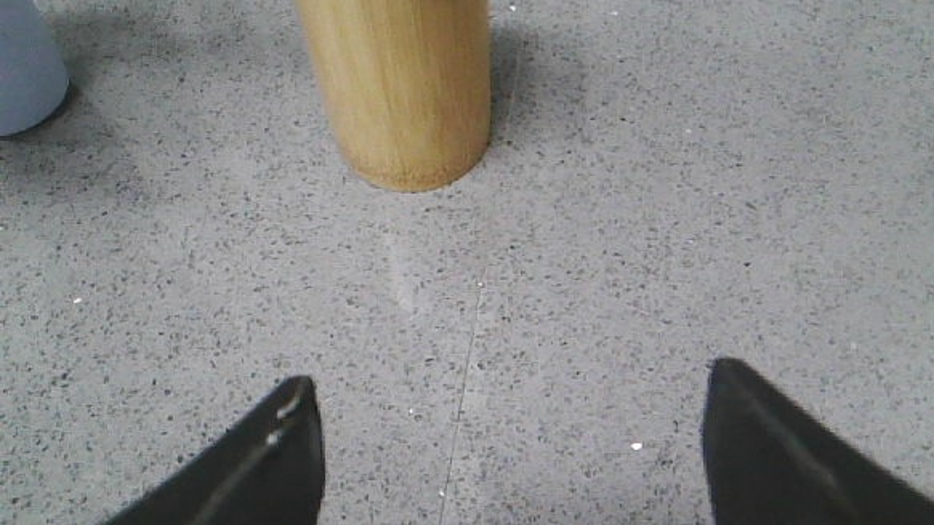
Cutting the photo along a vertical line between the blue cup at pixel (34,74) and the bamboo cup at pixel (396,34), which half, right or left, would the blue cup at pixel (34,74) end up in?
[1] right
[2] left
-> 2
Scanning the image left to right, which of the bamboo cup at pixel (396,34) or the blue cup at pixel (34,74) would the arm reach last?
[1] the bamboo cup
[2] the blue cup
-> 1
